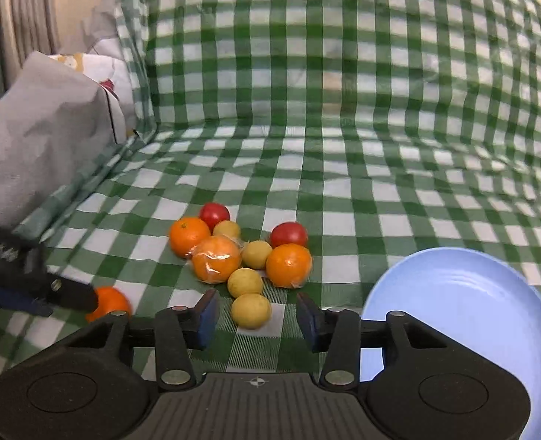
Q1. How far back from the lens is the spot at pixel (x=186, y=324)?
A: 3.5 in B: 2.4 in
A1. A

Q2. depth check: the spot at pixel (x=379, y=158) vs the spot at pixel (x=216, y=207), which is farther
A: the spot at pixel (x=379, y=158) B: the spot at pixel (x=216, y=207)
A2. A

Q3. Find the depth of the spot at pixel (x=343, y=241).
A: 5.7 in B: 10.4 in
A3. B

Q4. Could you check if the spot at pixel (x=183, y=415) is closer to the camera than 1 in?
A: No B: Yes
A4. A

